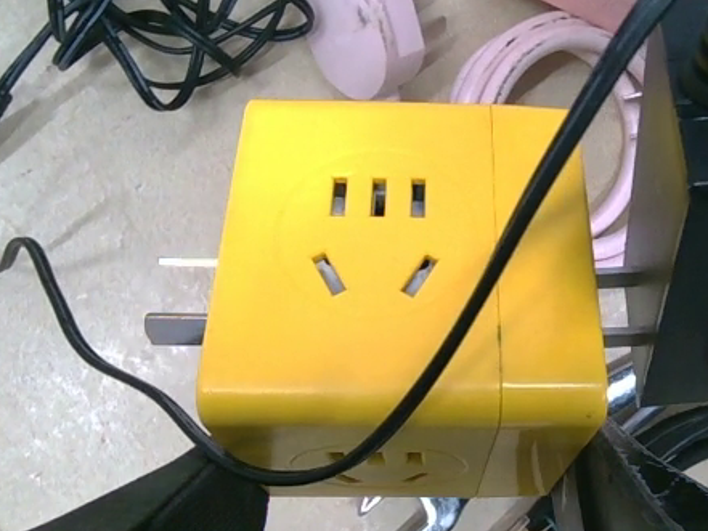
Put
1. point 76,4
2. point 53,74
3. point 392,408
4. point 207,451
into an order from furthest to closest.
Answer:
point 53,74 → point 76,4 → point 207,451 → point 392,408

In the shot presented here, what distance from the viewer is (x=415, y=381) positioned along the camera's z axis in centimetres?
9.5

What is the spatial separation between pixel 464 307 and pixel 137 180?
14.9 cm

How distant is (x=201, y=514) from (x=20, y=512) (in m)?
0.142

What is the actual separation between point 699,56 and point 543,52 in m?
0.145

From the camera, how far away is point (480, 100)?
0.204 meters

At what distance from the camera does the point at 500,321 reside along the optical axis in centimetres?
9.8

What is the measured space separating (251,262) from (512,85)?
0.130 metres

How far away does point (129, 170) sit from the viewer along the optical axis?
8.56 inches

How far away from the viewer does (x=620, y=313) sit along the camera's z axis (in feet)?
0.758

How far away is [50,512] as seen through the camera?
22.0 cm

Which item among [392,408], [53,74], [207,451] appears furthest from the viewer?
[53,74]

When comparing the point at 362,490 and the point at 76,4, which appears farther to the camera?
the point at 76,4

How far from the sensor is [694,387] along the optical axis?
0.358 ft

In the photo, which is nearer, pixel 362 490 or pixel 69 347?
pixel 362 490

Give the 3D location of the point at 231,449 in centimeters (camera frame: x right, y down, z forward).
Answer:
(-1.8, 2.9, 11.0)

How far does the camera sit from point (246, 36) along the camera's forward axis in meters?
0.211

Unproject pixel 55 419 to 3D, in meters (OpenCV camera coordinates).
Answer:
(-0.088, 0.046, 0.219)

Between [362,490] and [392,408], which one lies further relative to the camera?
[362,490]

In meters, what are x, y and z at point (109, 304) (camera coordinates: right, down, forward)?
(-0.072, 0.012, 0.219)

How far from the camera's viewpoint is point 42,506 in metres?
0.220

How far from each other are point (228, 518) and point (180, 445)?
0.111m

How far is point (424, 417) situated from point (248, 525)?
50mm
